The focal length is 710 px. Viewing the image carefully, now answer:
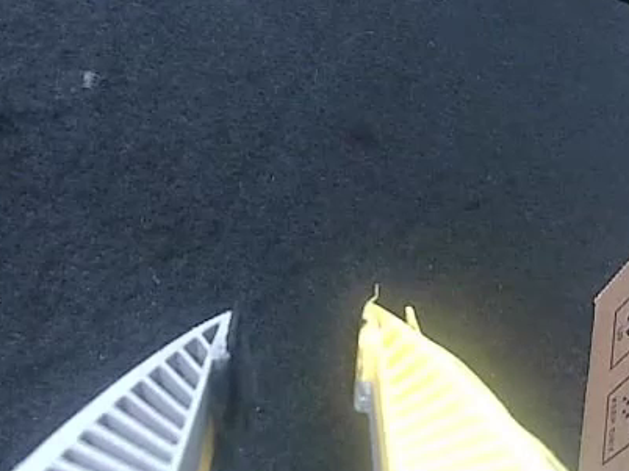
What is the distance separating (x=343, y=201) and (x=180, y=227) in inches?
2.33

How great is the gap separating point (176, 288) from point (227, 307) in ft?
0.054

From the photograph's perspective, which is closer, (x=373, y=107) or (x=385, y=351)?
(x=385, y=351)

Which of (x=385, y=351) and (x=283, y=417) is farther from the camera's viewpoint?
(x=283, y=417)

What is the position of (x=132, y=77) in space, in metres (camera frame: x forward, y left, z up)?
(0.269, 0.069, 0.059)

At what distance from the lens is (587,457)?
8.08 inches

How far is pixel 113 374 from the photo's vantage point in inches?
7.61

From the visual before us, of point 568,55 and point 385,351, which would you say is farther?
point 568,55

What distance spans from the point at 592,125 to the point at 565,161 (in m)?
0.032

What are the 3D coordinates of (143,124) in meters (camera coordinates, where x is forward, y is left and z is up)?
(0.255, 0.061, 0.040)

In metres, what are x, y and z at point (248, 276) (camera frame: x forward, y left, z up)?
(0.224, 0.021, -0.013)

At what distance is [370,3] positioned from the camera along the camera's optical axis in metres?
0.335

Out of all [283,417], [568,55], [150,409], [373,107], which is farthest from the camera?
[568,55]

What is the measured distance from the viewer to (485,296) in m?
0.239

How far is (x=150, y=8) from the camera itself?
29.7cm

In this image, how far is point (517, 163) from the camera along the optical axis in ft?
0.938

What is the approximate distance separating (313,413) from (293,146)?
10.6 centimetres

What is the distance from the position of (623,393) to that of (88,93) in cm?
20.2

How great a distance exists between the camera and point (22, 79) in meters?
0.256

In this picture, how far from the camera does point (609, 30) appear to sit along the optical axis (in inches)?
14.48

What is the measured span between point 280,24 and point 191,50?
0.046 metres

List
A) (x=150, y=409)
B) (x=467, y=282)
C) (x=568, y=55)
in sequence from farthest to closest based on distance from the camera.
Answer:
(x=568, y=55)
(x=467, y=282)
(x=150, y=409)

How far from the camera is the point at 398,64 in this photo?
12.23 inches
